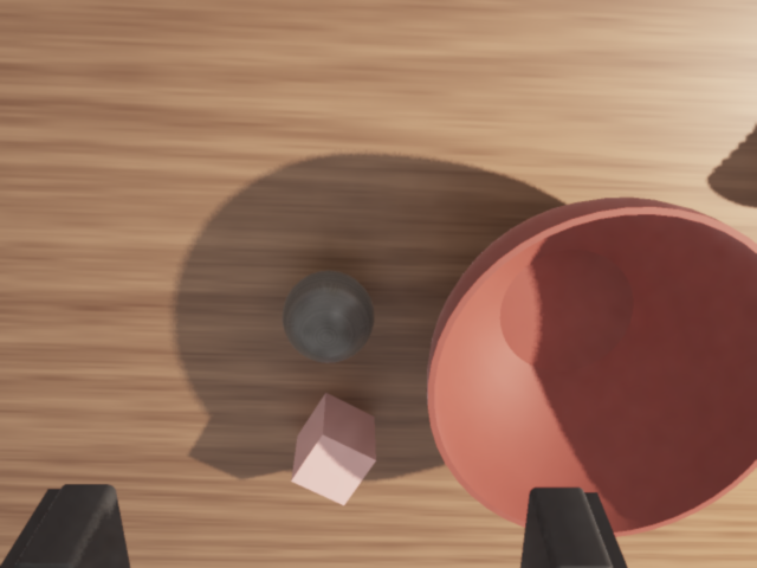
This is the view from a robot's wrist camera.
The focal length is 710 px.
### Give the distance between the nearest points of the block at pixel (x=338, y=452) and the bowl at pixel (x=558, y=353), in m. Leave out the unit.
0.04

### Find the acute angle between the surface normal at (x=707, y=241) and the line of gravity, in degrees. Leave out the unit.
67

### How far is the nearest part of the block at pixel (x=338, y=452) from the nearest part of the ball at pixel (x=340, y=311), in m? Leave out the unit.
0.03

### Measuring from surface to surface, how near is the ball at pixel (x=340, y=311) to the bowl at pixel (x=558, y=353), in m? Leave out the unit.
0.03

